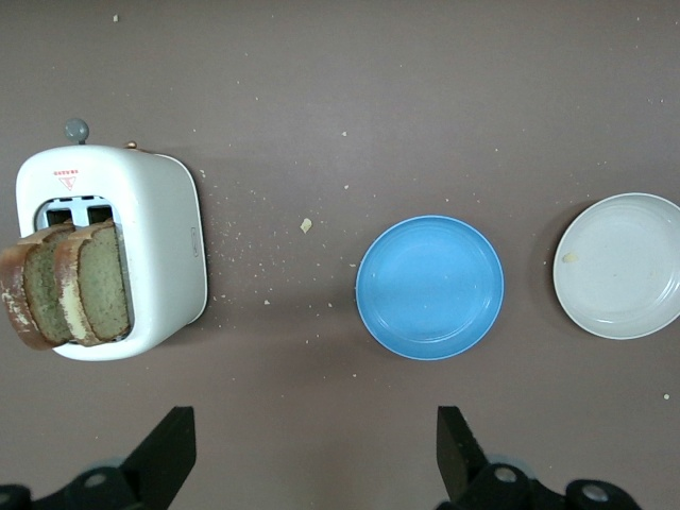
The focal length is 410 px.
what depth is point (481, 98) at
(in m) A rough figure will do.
0.54
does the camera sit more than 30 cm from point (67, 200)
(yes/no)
Yes.
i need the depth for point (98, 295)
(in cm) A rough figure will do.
38
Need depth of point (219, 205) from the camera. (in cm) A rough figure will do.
57
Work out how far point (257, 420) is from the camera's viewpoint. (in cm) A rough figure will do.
61
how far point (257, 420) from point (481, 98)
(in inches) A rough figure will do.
22
